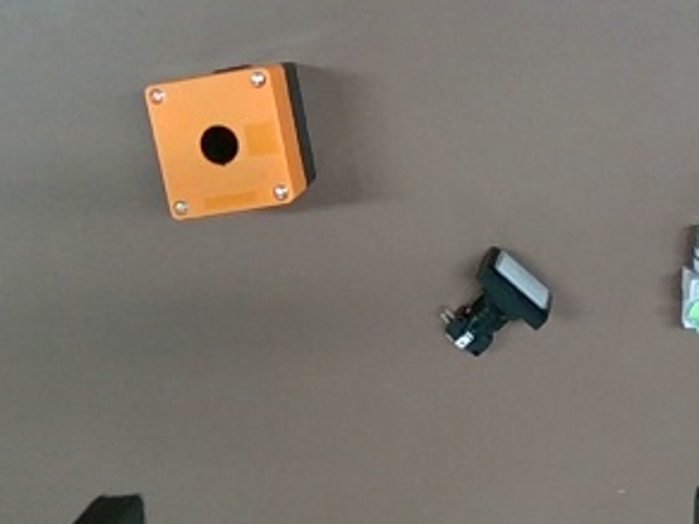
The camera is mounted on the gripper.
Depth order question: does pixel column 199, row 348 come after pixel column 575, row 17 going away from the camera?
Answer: yes
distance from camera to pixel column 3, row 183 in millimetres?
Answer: 623 millimeters or so.
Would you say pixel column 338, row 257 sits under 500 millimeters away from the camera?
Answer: no
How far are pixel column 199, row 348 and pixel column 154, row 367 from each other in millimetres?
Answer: Looks like 34 millimeters.
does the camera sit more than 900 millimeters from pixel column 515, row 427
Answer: no
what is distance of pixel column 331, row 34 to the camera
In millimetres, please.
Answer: Roughly 561 millimeters from the viewpoint.
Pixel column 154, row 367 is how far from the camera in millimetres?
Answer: Estimated at 642 millimeters.
